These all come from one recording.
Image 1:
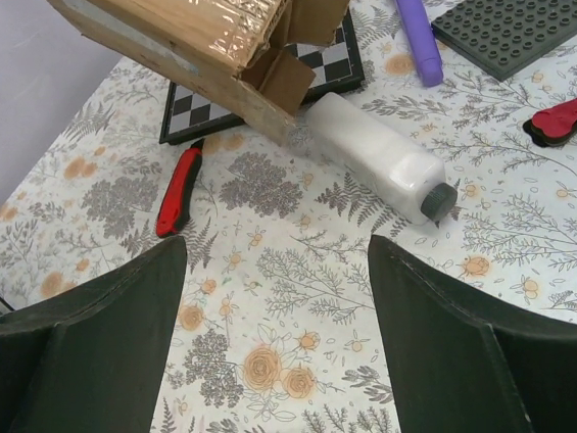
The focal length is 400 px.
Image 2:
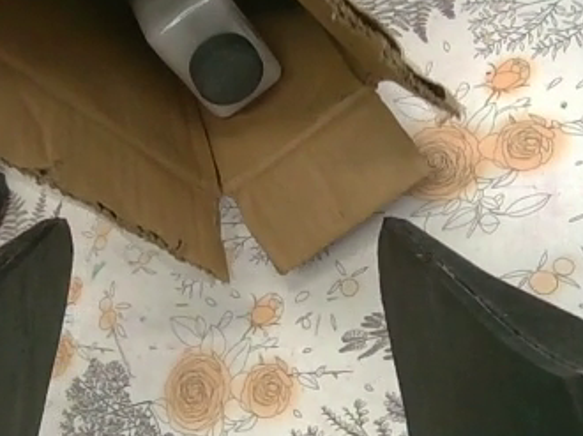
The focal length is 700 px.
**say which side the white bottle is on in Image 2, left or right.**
left

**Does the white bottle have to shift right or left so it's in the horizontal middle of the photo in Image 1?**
left

